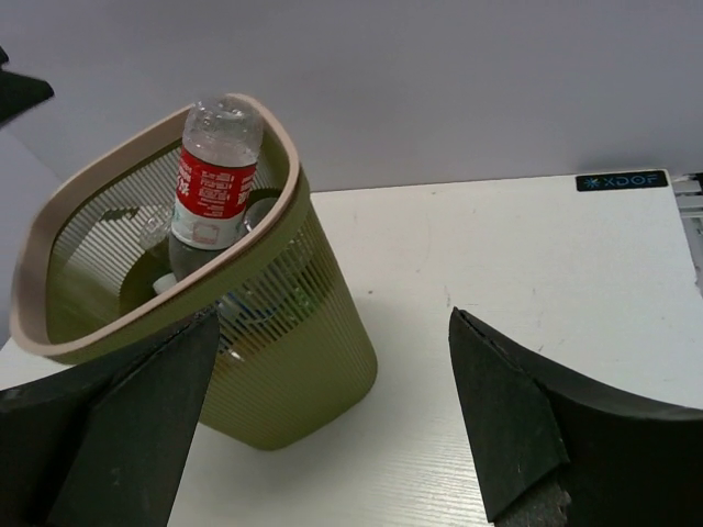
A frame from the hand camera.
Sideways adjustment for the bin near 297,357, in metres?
Probably 0.04 metres left.
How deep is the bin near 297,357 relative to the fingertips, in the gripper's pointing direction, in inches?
That'd be 4 inches.
